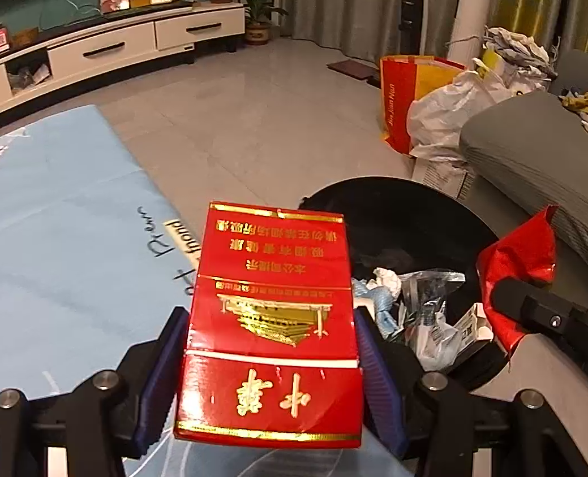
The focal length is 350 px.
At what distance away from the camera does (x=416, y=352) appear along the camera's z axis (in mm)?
307

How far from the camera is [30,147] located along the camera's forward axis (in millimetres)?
367

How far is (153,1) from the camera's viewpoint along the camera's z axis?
156.7cm

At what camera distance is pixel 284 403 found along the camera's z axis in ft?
0.307

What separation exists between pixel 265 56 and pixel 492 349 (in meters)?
2.156

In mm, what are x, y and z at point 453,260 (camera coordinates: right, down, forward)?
(173, 25, 351)

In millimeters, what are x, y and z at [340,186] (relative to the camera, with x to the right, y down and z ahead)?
(44, -48, 322)

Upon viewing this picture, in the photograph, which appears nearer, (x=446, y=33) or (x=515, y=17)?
(x=515, y=17)

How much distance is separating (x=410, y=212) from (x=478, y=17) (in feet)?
4.891

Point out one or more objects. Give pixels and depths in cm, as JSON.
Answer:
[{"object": "TV cabinet", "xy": [85, 62], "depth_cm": 138.5}, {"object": "blue floral tablecloth", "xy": [29, 260], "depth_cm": 24.2}, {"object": "black round trash bin", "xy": [402, 209], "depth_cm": 35.3}, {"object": "red cigarette box", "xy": [272, 316], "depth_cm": 11.1}]

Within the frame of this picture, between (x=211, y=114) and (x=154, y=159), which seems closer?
(x=154, y=159)

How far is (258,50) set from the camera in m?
2.092

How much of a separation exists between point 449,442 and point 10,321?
0.289 metres

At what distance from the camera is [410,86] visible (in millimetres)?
1075

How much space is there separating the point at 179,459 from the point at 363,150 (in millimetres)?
1195

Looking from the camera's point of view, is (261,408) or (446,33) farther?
(446,33)

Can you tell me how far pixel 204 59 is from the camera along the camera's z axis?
1.907 meters

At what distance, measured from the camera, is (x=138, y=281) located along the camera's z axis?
243 millimetres
